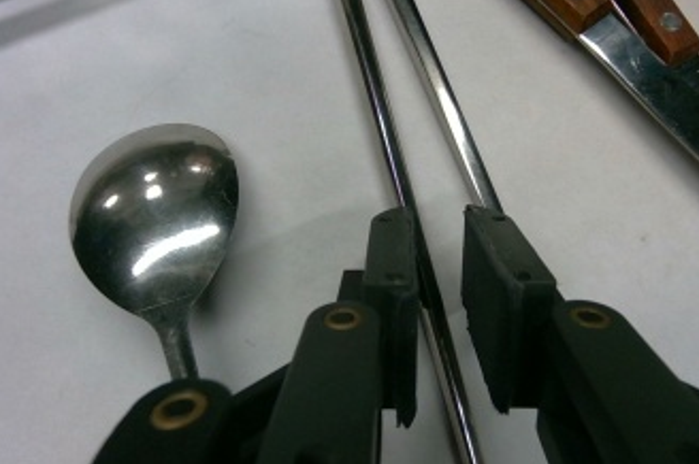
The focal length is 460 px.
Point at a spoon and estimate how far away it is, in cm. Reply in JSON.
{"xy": [154, 201], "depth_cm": 10.1}
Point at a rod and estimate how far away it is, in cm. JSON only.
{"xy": [440, 339], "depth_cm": 10.9}
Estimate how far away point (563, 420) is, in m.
0.065
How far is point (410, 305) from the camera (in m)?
0.071
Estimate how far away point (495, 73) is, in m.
0.129
